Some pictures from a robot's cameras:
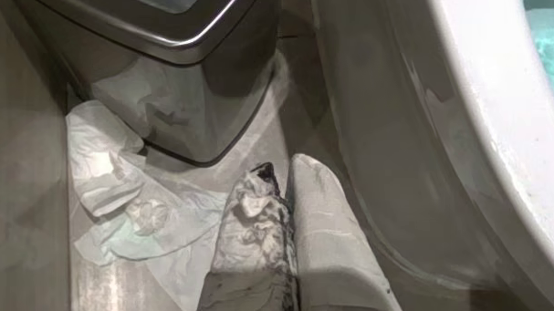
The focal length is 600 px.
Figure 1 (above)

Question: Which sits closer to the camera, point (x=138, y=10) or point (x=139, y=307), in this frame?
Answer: point (x=138, y=10)

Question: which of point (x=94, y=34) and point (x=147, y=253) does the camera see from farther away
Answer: point (x=147, y=253)

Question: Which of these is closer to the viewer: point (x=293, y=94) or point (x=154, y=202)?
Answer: point (x=154, y=202)

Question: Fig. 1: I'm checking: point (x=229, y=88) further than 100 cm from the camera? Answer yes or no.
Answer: no

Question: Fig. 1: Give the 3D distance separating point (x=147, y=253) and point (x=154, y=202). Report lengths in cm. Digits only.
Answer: 6.1

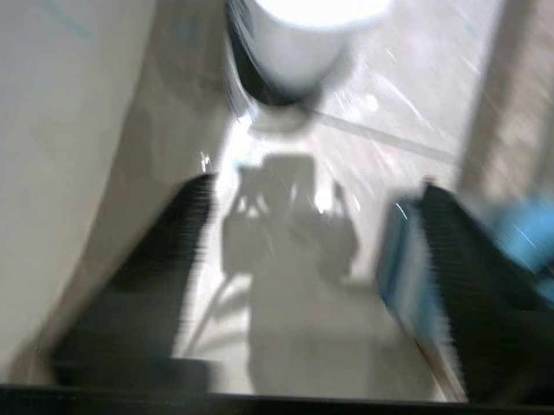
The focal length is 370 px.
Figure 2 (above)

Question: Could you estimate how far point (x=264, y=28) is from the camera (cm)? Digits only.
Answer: 11.9

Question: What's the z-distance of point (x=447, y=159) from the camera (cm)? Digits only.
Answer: 34.3

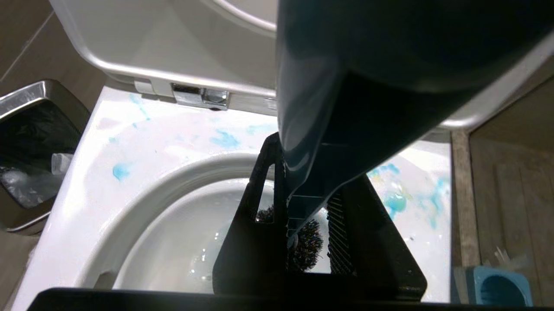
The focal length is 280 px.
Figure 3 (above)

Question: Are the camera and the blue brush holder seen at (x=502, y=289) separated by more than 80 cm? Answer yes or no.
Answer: no

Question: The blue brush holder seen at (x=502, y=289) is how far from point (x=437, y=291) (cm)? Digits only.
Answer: 36.7

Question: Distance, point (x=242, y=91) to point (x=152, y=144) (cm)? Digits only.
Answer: 11.0

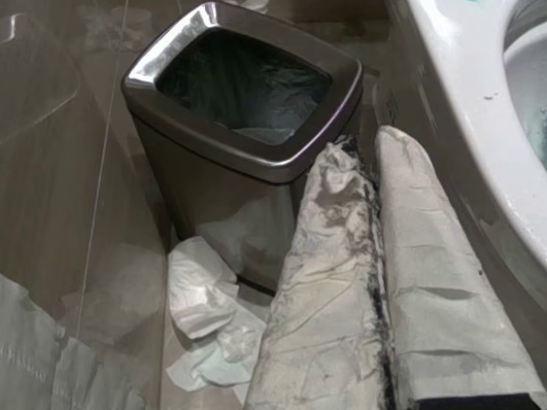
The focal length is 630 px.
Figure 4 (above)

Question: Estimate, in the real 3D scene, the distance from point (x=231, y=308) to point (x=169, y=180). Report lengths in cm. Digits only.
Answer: 18.9

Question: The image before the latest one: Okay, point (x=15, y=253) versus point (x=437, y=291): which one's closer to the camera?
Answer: point (x=437, y=291)

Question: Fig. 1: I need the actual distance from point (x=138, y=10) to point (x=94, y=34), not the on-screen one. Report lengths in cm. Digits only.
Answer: 4.6

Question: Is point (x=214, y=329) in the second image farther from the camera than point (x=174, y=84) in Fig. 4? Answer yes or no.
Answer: no

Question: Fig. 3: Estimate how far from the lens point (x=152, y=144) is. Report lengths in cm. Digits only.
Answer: 29.3

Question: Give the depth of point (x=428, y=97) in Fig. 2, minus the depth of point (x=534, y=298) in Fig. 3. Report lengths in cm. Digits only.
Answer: -14.5

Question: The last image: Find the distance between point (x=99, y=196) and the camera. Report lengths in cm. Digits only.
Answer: 63.3

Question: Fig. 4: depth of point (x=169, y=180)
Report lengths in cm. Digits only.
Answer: 74.9

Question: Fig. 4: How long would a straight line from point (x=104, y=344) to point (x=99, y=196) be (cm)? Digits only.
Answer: 14.2

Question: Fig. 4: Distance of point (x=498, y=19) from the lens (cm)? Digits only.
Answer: 51.6

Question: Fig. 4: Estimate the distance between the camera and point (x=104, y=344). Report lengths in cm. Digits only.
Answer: 61.6

